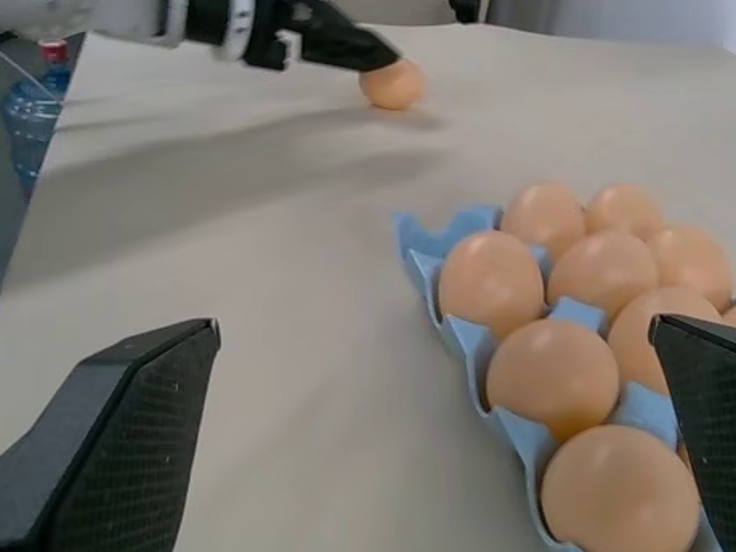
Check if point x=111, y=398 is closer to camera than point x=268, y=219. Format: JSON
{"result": true}
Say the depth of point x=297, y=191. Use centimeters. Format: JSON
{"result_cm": 38}
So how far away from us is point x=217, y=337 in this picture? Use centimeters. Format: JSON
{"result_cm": 11}
